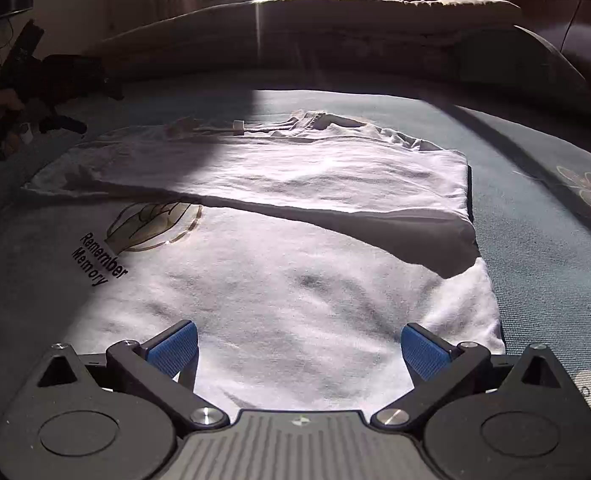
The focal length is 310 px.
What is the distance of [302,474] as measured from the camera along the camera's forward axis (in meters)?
0.041

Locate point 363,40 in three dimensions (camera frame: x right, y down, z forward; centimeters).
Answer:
(18.4, -55.2, 73.3)

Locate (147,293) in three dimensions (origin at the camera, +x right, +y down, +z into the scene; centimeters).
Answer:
(-8.5, 3.0, 16.5)

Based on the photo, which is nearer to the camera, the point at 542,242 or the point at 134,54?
the point at 542,242

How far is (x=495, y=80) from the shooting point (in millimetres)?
638

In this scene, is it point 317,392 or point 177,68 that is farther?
point 177,68

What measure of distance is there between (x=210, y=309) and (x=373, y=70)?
2.702ft

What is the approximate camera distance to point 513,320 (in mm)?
142

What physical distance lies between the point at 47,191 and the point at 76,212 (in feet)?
0.284

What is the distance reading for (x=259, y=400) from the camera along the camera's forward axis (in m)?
0.118

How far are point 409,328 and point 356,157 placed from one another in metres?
0.188

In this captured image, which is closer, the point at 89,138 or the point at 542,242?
the point at 542,242

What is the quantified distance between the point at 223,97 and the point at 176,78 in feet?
1.352

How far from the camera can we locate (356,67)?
2.553 ft

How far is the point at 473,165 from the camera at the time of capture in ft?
0.936

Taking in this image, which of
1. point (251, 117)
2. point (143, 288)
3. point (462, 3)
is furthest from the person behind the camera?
point (462, 3)

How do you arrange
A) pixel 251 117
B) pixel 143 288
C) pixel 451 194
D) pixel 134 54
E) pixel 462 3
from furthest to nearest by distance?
pixel 134 54 → pixel 462 3 → pixel 251 117 → pixel 451 194 → pixel 143 288

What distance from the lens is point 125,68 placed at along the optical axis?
2.803 feet

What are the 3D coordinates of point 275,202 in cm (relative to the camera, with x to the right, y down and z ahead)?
(-1.4, -2.7, 22.5)

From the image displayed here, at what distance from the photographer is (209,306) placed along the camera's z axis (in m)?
0.158

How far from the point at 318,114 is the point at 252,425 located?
37.1 centimetres

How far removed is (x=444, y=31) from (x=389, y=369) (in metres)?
0.918

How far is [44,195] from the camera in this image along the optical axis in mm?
266
